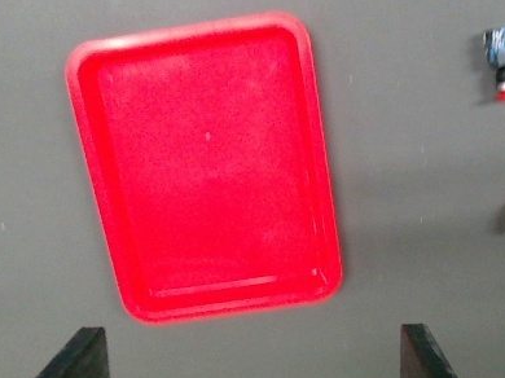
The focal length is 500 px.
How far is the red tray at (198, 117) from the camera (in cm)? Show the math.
Actual span ≈ 33.7 cm
Edge pixels: (183, 28), (228, 313)
Span in the image = √((228 − 183)² + (313 − 28)²) = 289 px
Distance = focal length × actual span ÷ span in the image = 500 × 33.7 ÷ 289 = 58.3 cm
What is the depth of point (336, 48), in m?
0.556
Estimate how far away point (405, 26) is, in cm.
55.1
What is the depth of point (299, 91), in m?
0.560
